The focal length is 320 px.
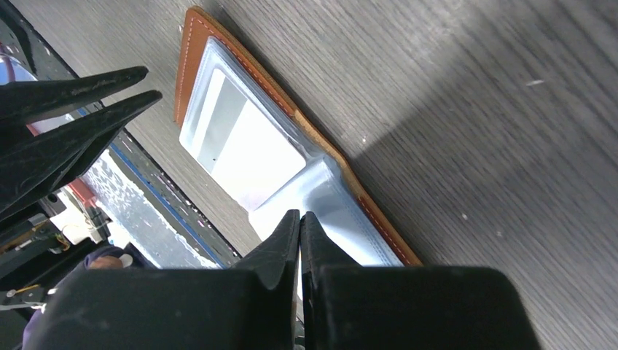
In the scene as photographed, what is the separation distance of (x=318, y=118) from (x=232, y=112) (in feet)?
0.131

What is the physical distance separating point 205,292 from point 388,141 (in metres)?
0.092

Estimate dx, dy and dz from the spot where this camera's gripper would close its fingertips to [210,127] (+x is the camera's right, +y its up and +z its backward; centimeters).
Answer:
(-4.5, 4.4, -1.0)

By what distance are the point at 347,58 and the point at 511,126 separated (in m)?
0.052

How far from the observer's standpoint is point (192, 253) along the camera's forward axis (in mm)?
406

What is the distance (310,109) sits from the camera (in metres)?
0.127

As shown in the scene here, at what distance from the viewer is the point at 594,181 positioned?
0.260 feet

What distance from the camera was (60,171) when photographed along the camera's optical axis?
0.165 metres

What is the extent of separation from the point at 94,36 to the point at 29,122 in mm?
105

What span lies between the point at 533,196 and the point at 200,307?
0.098 meters

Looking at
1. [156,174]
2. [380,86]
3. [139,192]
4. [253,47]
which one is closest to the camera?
[380,86]

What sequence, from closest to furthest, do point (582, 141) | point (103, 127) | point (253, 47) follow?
1. point (582, 141)
2. point (253, 47)
3. point (103, 127)

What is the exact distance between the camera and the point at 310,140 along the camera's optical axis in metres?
0.129

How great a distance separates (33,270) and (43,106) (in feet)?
3.247

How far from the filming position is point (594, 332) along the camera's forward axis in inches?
4.15

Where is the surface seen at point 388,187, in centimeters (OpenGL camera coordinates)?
(3.3, -0.3, -12.5)

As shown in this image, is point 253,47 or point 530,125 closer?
point 530,125

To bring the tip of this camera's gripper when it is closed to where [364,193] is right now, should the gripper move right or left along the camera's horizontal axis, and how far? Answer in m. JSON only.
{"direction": "right", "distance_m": 0.027}

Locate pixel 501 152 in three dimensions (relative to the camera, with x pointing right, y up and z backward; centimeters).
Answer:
(5.6, 0.8, -8.9)

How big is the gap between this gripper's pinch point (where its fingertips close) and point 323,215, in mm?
14

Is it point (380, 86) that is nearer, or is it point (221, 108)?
point (380, 86)

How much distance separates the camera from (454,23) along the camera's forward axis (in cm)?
7.8

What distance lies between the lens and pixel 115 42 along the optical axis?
0.200 metres

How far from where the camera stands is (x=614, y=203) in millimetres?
79

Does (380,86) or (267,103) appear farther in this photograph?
(267,103)

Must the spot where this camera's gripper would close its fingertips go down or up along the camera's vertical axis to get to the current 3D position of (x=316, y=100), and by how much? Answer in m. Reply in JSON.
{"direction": "up", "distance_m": 0.048}

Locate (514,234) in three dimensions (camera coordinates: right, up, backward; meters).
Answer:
(0.069, -0.018, -0.102)
